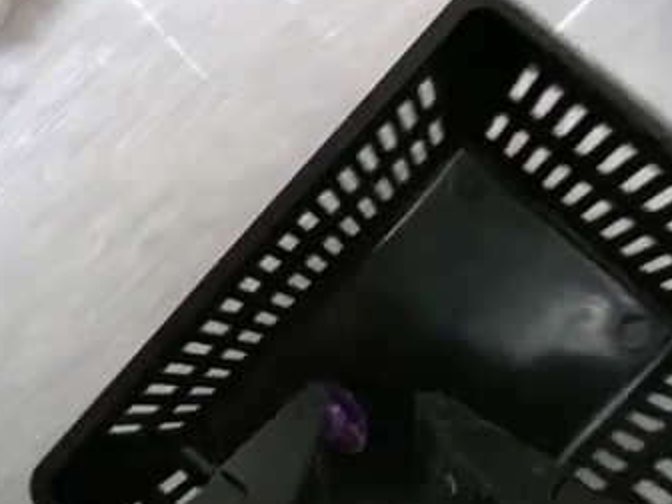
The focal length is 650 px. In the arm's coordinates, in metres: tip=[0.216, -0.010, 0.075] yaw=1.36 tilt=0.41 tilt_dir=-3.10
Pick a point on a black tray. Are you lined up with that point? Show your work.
Black tray: at (509, 301)
Where the gripper would land: (380, 385)
Error right in the picture ≈ 0.037 m
Error up in the picture ≈ 0.024 m
Picture right, in the arm's axes = (cos(yaw), sin(yaw)) = (cos(1.36), sin(1.36)) = (0.209, 0.978)
Picture up, in the arm's axes = (-sin(yaw), cos(yaw)) = (-0.978, 0.209)
Move = error right × picture right + error up × picture up = 0.037 × (0.209, 0.978) + 0.024 × (-0.978, 0.209) = (-0.016, 0.041) m
Target = tip + move = (0.216, -0.010) + (-0.016, 0.041) = (0.200, 0.031) m
Length of the move = √((-0.016)² + 0.041²) = 0.044 m
Lined up (within 0.02 m)? 0.044 ≥ 0.02, so no
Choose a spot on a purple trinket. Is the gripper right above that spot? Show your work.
Purple trinket: at (347, 421)
Where the gripper would land: (380, 385)
Error right in the picture ≈ -0.009 m
Error up in the picture ≈ -0.010 m
Picture right, in the arm's axes = (cos(yaw), sin(yaw)) = (cos(1.36), sin(1.36)) = (0.209, 0.978)
Picture up, in the arm's axes = (-sin(yaw), cos(yaw)) = (-0.978, 0.209)
Move = error right × picture right + error up × picture up = -0.009 × (0.209, 0.978) + (-0.010) × (-0.978, 0.209) = (0.008, -0.011) m
Target = tip + move = (0.216, -0.010) + (0.008, -0.011) = (0.224, -0.021) m
Length of the move = √(0.008² + (-0.011)²) = 0.014 m
Lined up (within 0.02 m)? 0.014 < 0.02, so yes
